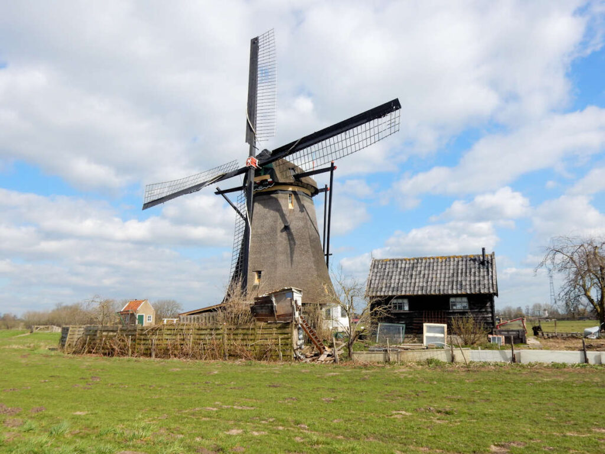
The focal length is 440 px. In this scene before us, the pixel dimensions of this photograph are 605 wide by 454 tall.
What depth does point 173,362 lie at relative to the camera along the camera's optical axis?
2048 cm

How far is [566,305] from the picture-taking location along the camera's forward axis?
93.1 ft

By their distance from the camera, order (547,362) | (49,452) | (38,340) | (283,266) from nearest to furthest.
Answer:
(49,452)
(547,362)
(283,266)
(38,340)

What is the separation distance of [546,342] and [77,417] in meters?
26.0

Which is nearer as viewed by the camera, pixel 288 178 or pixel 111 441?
pixel 111 441

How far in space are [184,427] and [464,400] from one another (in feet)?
22.3

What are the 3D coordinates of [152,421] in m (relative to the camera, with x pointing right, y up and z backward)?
(-2.95, -3.81, -8.55)

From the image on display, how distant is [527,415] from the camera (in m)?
9.20

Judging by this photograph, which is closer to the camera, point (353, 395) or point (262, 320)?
point (353, 395)

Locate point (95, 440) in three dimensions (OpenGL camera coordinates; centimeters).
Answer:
(-341, -350, -718)

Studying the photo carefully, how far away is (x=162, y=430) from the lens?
26.1 feet

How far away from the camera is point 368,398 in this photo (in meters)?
11.4

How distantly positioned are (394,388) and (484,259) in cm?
1583

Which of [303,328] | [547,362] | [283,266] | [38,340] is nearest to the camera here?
[547,362]

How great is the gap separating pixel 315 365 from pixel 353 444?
11.2 m

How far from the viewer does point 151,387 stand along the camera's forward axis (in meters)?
13.2

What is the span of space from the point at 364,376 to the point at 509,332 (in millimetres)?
13836

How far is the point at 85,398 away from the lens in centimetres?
1131

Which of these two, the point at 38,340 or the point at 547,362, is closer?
the point at 547,362

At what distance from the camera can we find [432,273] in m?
26.7

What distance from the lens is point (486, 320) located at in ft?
80.6

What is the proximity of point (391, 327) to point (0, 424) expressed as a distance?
2075 centimetres

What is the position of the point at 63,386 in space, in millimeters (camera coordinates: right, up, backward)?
(-7243, -4844, -13219)
